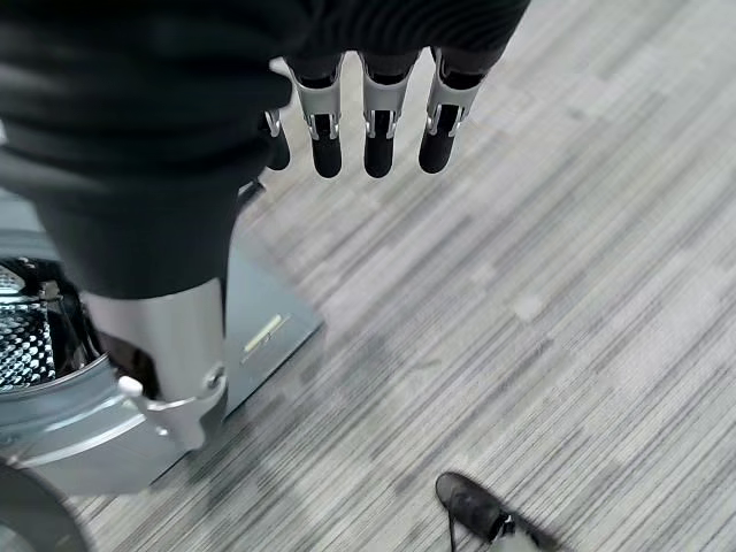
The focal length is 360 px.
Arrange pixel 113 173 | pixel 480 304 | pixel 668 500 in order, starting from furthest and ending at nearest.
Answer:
pixel 480 304 > pixel 668 500 > pixel 113 173

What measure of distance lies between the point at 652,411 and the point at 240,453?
714 mm

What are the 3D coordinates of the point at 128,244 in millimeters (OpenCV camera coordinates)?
(-32, -7, 52)

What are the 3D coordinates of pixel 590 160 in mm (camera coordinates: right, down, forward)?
(499, -279, 757)

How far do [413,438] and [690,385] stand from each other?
1.438 ft

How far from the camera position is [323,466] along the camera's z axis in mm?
671

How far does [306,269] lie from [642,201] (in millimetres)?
689

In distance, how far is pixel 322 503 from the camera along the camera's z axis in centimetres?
64.9

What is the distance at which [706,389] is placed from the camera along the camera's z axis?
0.551 meters

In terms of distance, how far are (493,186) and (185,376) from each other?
0.833m

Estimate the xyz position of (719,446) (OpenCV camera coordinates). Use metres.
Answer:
(0.537, 0.222, 0.520)

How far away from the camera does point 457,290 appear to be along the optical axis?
728mm

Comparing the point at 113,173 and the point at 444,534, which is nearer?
the point at 113,173

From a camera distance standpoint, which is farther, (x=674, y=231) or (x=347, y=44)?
(x=674, y=231)

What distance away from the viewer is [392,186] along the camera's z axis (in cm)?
86.2

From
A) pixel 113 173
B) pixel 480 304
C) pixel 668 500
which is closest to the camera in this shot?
pixel 113 173

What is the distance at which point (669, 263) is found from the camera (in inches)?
25.13

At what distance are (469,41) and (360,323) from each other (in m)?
0.695

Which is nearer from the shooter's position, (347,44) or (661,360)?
(347,44)

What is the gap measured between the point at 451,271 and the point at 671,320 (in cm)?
36.6

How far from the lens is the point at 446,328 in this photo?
0.704 metres

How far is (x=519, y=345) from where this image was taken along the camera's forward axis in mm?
654

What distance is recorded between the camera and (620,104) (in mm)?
787
